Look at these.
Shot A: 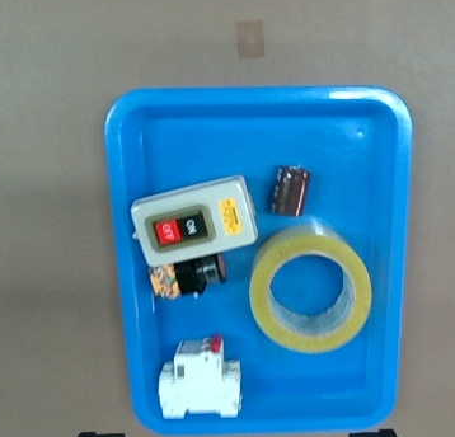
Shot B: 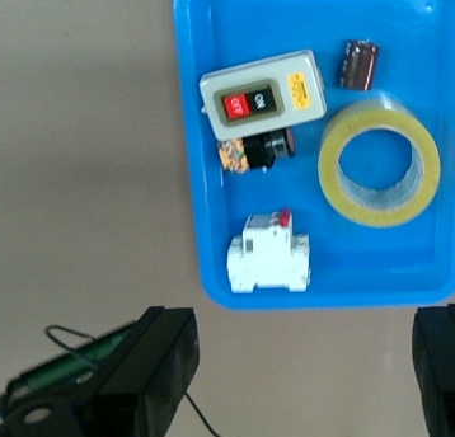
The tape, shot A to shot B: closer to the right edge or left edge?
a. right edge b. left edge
a
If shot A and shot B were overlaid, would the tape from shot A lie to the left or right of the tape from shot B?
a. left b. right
a
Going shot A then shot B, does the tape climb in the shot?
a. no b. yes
b
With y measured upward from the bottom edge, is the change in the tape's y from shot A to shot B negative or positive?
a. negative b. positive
b
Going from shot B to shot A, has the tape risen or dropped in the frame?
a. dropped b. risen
a
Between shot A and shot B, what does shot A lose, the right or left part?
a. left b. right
a
